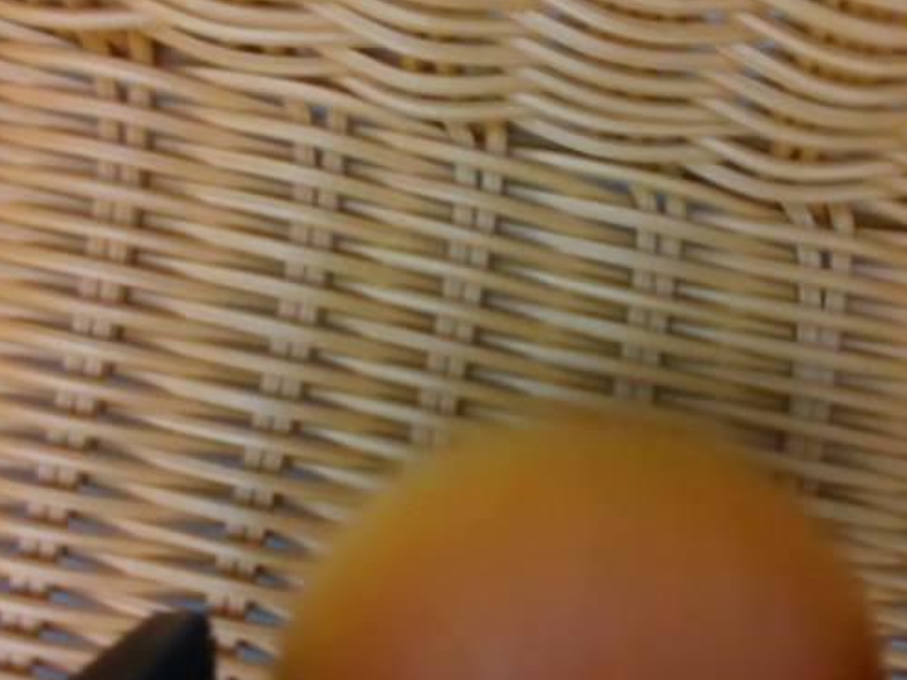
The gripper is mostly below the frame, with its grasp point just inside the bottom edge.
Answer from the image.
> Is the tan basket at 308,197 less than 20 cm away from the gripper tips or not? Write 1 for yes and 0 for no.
1
